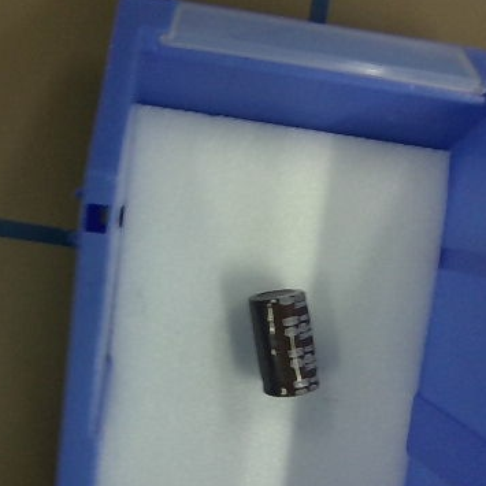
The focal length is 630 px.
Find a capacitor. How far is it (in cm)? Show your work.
Position in the image: (281, 314)
Edge pixels: (276, 291), (293, 396)
Apparent span = sqrt((293 - 276)^2 + (396 - 291)^2) = 106 px
True span ≈ 5.7 cm
Depth = focal length * true span / apparent span = 630 * 5.7 / 106 = 33.9 cm
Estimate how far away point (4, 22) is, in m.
0.340
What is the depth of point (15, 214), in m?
0.352
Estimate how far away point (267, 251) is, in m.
0.353
